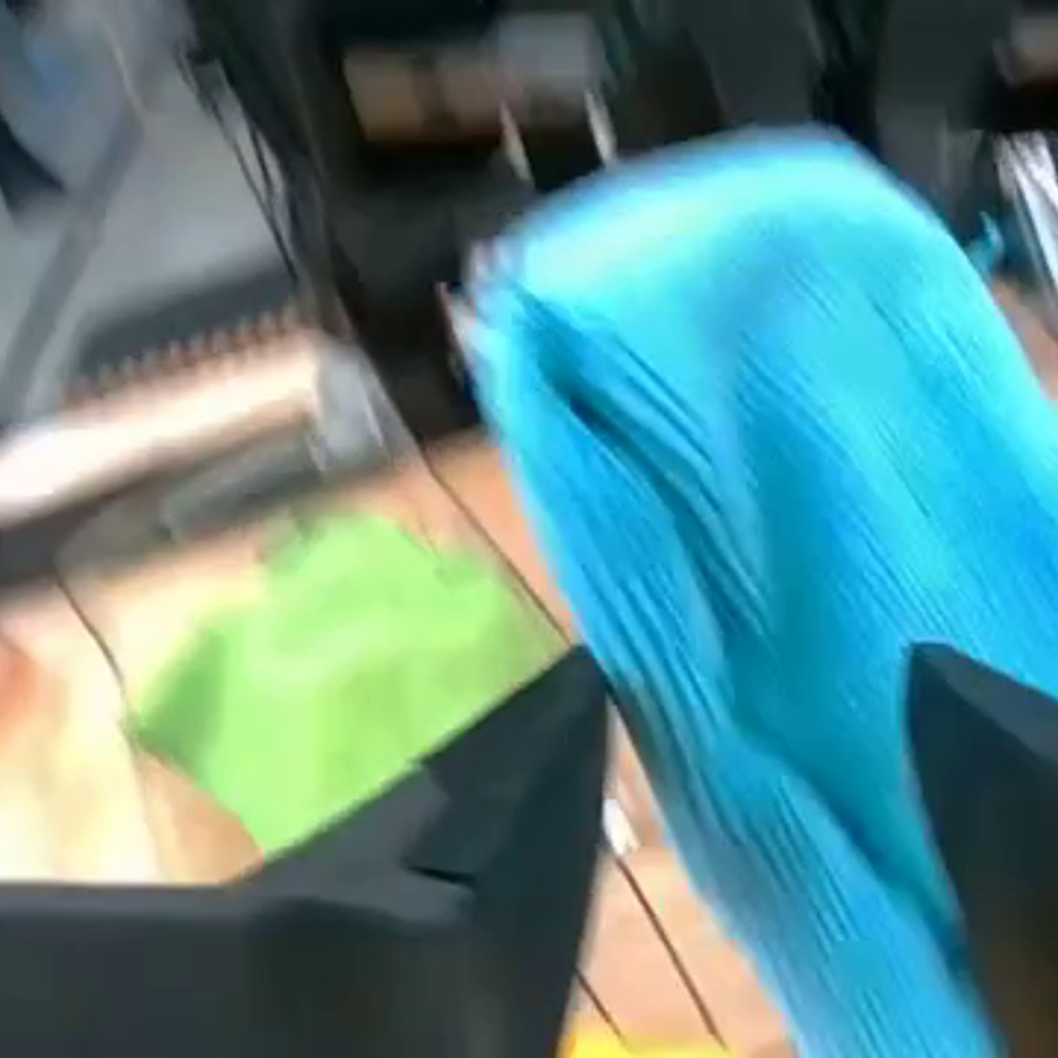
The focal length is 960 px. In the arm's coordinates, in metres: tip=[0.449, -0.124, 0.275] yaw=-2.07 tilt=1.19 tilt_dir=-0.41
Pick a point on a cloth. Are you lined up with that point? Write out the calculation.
Cloth: at (900, 592)
Where the gripper would land if it went straight down: (775, 754)
Offset right in the image ≈ 0.019 m
Offset up in the image ≈ 0.020 m
Image right, in the arm's axes = (cos(yaw), sin(yaw)) = (cos(-2.07), sin(-2.07)) = (-0.479, -0.878)
Image up, in the arm's axes = (-sin(yaw), cos(yaw)) = (0.878, -0.479)
Move = offset right · image right + offset up · image up = 0.019 · (-0.479, -0.878) + 0.020 · (0.878, -0.479) = (0.008, -0.026) m
Target = tip + move = (0.449, -0.124) + (0.008, -0.026) = (0.457, -0.150) m
Distance to move = √(0.008² + (-0.026)²) = 0.027 m
Lined up (within 0.02 m)? 0.027 ≥ 0.02, so no
